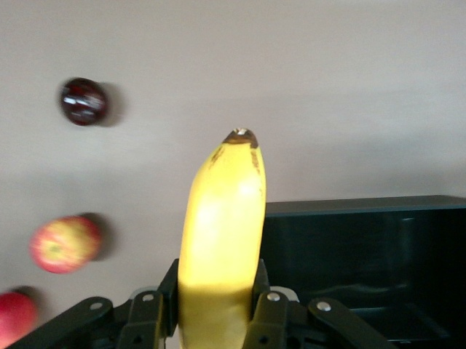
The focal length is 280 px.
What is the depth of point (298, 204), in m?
0.395
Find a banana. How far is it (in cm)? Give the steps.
Pixel: (226, 211)
Edges: (183, 234), (259, 244)
Apparent size = sqrt((259 - 183)^2 + (244 - 234)^2) = 77 px
Real size: about 3.4 cm
Distance from the camera = focal length * real size / apparent size = 280 * 3.4 / 77 = 12.4 cm
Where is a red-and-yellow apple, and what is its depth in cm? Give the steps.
Pixel: (65, 243)
Edges: (57, 219), (74, 270)
Apparent size = sqrt((74 - 57)^2 + (270 - 219)^2) = 54 px
Real size: about 7.1 cm
Distance from the camera = focal length * real size / apparent size = 280 * 7.1 / 54 = 36.8 cm
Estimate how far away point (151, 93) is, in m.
0.392
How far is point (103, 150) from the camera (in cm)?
40.3
